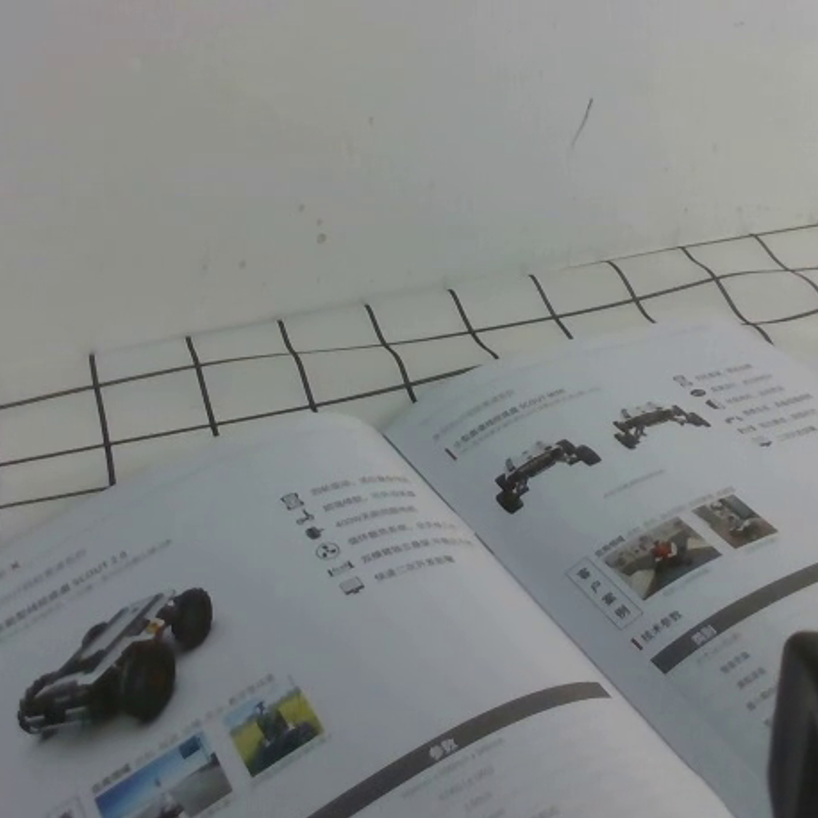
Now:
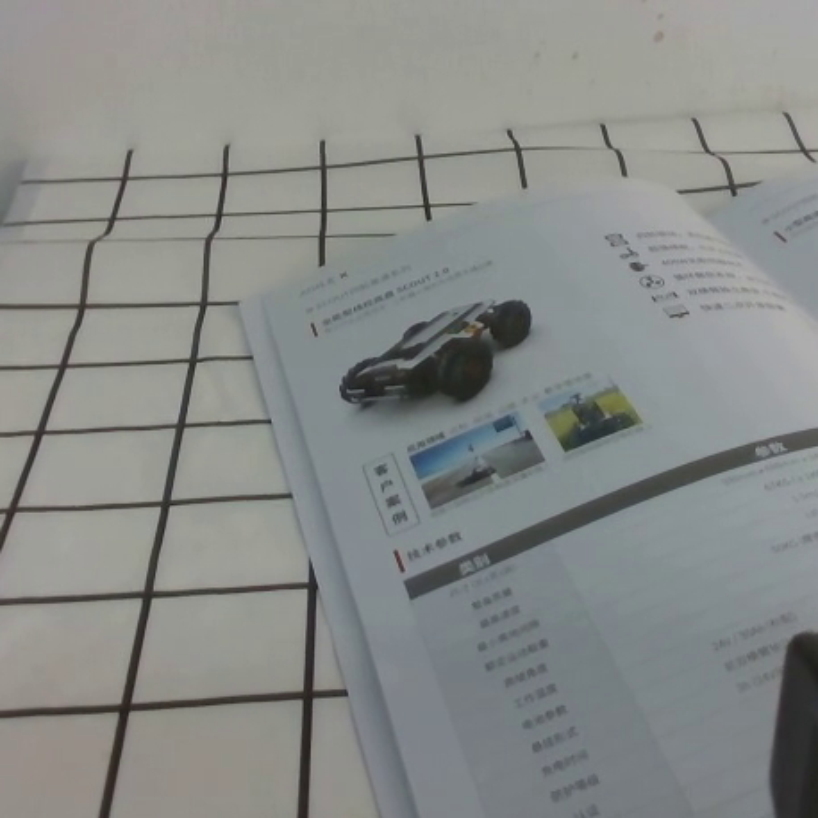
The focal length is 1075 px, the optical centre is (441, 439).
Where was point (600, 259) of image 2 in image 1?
[277, 529]
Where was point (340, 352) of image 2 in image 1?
[16, 667]
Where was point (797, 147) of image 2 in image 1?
[465, 328]
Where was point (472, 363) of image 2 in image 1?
[154, 672]
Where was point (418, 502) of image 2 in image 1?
out of view
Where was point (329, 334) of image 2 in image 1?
[3, 644]
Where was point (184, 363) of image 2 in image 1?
out of view
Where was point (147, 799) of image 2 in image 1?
out of view
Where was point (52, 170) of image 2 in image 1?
out of view
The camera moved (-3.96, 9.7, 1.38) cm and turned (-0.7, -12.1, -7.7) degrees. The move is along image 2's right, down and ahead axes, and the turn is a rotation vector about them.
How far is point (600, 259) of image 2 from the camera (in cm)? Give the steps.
Match in image 1: (277, 529)
Lens distortion: small
Corrected for the turn = (277, 529) rotated by (0.7, 12.1, 7.7) degrees = (495, 508)
Parallax in y = 508 - 259 = 249 px
Pixels from centre = 508 - 439 = 69 px
Depth = (focal length · move down - pixels from centre · move ahead) / parallax = (1075 · 9.7 - 69 · 1.38) / 249 = (10427.5 - 95.22) / 249 = 10332.28 / 249 = 41.5 cm
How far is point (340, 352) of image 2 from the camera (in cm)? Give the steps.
Match in image 1: (16, 667)
Lens distortion: small
Corrected for the turn = (16, 667) rotated by (0.7, 12.1, 7.7) degrees = (238, 600)
Parallax in y = 600 - 352 = 248 px
Pixels from centre = 600 - 439 = 161 px
Depth = (focal length · move down - pixels from centre · move ahead) / parallax = (1075 · 9.7 - 161 · 1.38) / 248 = (10427.5 - 222.18) / 248 = 10205.32 / 248 = 41.2 cm
